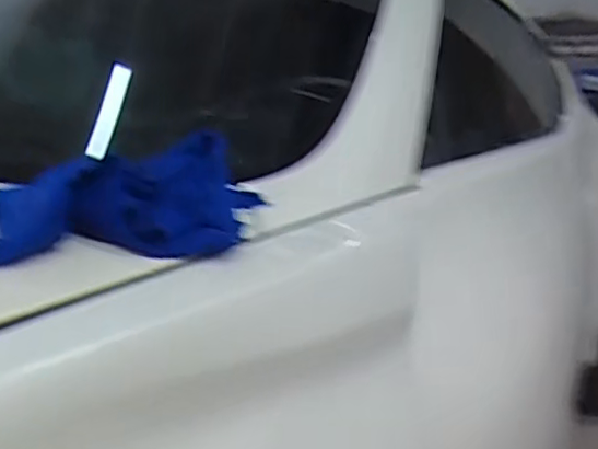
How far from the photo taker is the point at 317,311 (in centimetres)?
53.1

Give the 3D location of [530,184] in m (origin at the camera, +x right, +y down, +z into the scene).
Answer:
(0.486, -0.084, 1.469)

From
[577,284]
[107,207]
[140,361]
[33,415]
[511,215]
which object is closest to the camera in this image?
[33,415]

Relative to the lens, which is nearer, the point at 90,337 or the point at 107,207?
the point at 90,337

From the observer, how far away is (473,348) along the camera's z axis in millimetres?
1621

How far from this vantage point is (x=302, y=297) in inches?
20.76

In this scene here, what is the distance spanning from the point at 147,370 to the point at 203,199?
16.3 centimetres

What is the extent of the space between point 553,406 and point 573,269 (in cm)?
35.6

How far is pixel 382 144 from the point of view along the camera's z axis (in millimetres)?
1096

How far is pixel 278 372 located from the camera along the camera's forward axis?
488 millimetres

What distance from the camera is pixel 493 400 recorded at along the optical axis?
1729mm

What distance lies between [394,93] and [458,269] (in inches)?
20.02

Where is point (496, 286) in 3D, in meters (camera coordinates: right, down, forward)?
(0.449, 0.140, 1.584)

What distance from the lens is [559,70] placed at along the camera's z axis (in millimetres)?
2134

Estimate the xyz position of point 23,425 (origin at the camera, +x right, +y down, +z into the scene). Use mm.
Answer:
(-148, 108, 361)

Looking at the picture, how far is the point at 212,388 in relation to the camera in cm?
44.2

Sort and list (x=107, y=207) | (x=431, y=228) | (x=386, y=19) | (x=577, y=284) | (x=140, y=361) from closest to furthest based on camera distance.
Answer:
1. (x=140, y=361)
2. (x=107, y=207)
3. (x=386, y=19)
4. (x=431, y=228)
5. (x=577, y=284)

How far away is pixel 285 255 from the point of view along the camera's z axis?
21.08 inches

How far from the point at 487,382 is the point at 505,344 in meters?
0.106

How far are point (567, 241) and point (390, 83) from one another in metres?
0.858

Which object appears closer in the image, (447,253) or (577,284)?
(447,253)

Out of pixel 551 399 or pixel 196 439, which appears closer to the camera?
pixel 196 439
